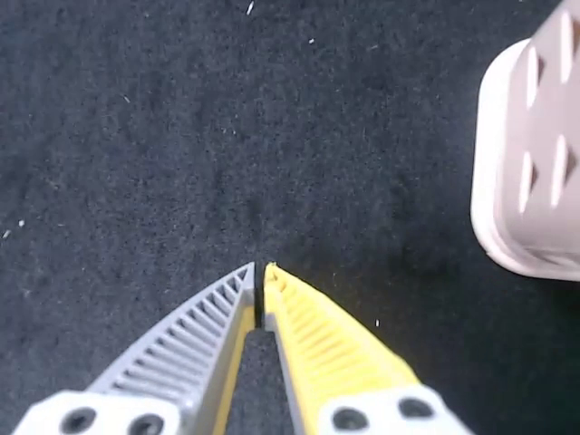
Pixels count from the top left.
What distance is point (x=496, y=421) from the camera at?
~13 cm
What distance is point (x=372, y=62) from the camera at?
~14 cm
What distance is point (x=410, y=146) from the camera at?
~14 cm
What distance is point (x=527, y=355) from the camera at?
~13 cm
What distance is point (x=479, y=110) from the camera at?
~13 cm
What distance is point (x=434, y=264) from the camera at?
~13 cm
